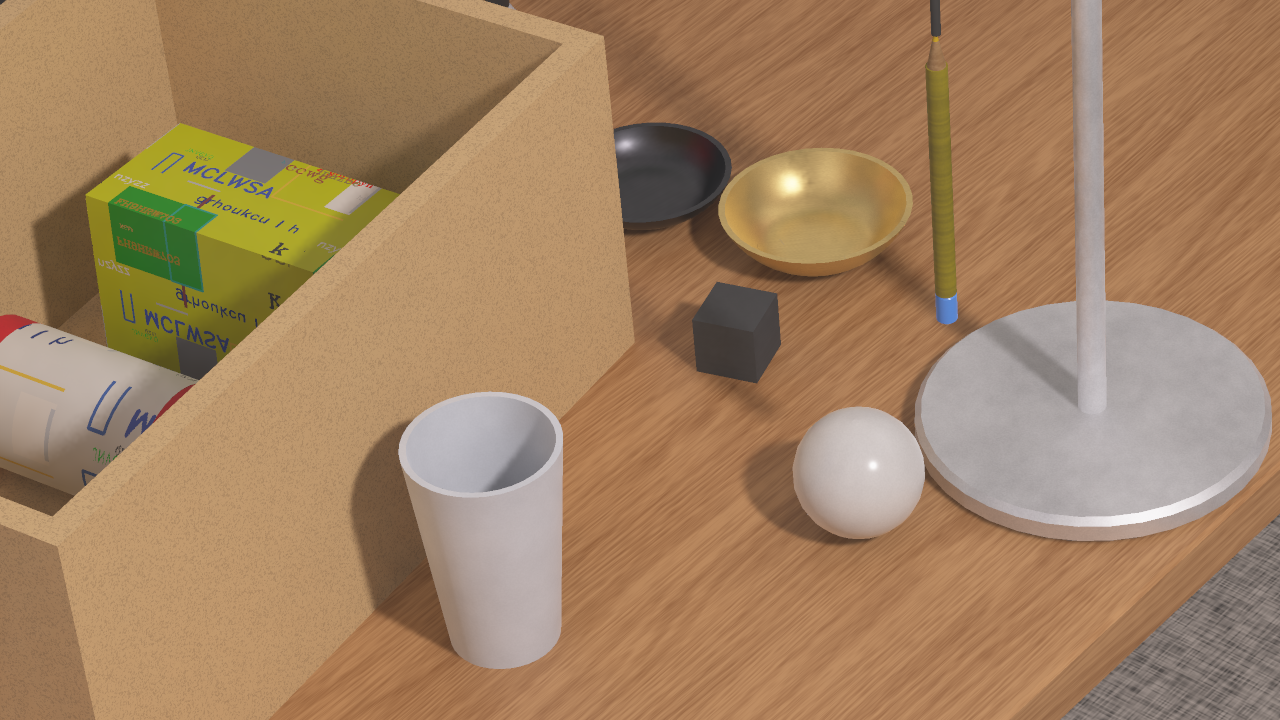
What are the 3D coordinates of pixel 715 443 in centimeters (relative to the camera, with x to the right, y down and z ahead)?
(3.4, 3.7, 185.2)

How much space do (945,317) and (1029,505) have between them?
0.125 m

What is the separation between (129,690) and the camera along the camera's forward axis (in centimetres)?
163.8

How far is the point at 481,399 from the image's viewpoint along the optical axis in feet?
5.664

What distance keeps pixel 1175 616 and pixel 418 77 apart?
125.1 cm

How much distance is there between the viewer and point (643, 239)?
197.6 centimetres

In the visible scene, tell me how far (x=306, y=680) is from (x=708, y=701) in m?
0.172

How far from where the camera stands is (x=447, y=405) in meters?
1.724

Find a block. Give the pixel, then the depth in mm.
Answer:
(736, 332), 1869 mm

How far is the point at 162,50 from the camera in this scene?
1.960 metres

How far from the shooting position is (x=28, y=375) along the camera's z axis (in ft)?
5.978

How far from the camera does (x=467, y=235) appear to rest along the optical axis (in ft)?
5.771

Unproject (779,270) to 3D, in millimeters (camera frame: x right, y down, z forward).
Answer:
(65, -42, 1929)

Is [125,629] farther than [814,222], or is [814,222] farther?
[814,222]

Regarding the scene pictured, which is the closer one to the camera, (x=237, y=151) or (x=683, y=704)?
(x=683, y=704)

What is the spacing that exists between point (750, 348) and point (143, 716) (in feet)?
1.187

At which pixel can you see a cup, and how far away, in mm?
[491, 521], 1685 mm

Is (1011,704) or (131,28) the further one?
(131,28)

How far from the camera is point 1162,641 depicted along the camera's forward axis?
296.3cm
